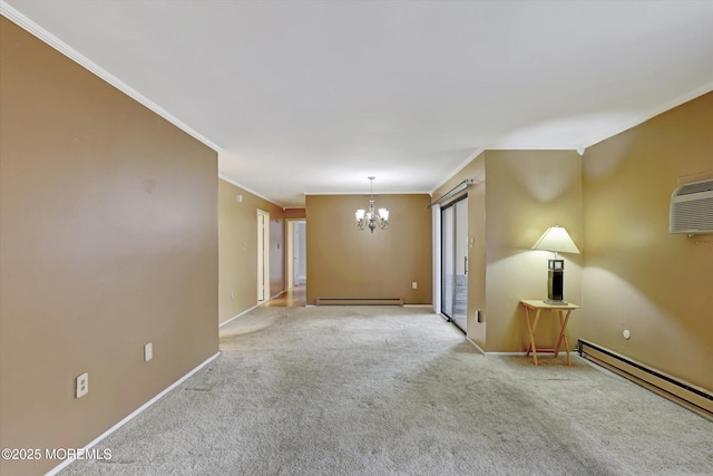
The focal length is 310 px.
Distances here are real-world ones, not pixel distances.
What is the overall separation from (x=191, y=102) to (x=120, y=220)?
3.38ft

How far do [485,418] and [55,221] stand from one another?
117 inches

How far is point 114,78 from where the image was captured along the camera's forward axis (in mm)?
2088

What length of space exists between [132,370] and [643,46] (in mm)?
3866

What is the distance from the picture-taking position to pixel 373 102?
2.44 meters

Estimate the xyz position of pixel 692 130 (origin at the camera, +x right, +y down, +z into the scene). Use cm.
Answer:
(257, -82, 240)

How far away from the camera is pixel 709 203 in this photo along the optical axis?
2213mm

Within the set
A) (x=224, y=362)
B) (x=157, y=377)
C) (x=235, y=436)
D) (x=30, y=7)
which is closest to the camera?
(x=30, y=7)

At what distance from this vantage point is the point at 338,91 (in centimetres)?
227

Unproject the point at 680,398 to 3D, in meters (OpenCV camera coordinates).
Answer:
(2.53, 1.25, 2.46)

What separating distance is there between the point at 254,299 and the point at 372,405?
4.56 meters

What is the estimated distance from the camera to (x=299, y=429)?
215cm

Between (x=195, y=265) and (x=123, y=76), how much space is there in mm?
1715

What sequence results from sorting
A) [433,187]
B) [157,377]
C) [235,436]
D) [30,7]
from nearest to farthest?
[30,7]
[235,436]
[157,377]
[433,187]

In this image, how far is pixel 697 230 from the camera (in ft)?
7.50

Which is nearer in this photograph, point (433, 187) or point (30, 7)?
point (30, 7)

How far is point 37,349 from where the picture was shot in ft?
5.32

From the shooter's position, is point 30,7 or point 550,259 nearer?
point 30,7

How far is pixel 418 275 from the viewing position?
663 centimetres

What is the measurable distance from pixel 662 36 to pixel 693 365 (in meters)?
2.34

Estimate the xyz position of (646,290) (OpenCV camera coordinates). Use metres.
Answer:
(2.56, 0.46, 2.77)

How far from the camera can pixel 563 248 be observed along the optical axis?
10.6 ft

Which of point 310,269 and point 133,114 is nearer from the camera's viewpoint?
point 133,114
